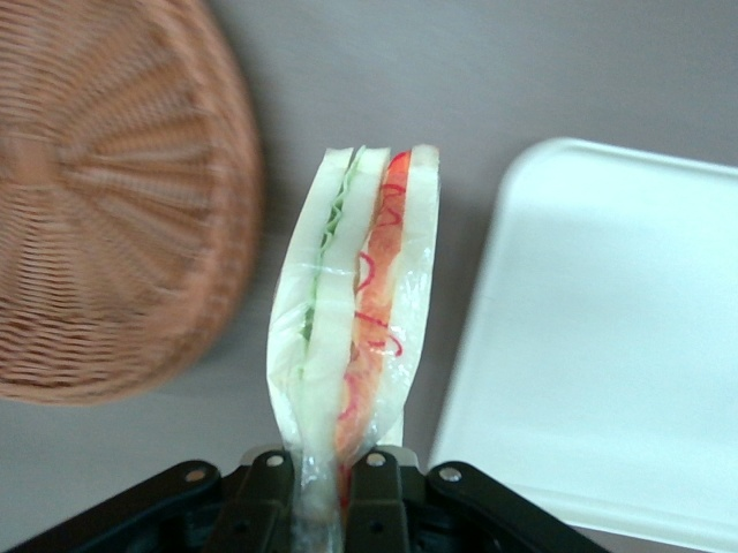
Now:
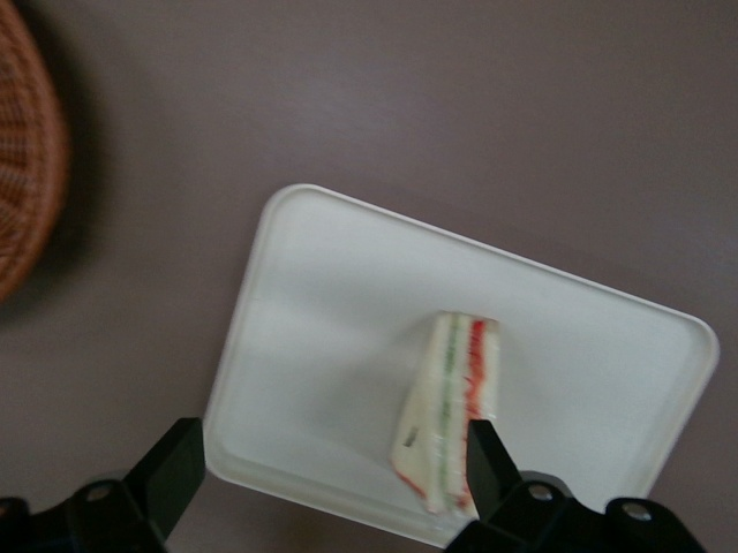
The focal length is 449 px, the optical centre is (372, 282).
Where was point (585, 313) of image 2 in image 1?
out of view
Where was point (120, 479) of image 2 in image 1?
on the gripper
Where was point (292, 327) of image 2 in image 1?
[543, 326]
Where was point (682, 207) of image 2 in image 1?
out of view
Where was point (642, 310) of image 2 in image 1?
out of view
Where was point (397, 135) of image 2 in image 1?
[699, 40]
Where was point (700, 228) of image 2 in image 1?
out of view
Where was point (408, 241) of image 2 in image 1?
[707, 194]
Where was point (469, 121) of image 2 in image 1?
out of view
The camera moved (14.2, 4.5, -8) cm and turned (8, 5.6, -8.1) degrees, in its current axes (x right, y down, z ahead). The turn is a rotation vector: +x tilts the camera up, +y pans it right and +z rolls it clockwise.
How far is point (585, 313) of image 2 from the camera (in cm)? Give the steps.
Match in image 1: out of view, so can't triangulate
Estimated depth ≈ 36.5 cm
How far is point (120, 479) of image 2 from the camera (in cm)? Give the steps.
Match in image 1: it moves with the camera, so can't triangulate
Estimated depth ≈ 11.0 cm
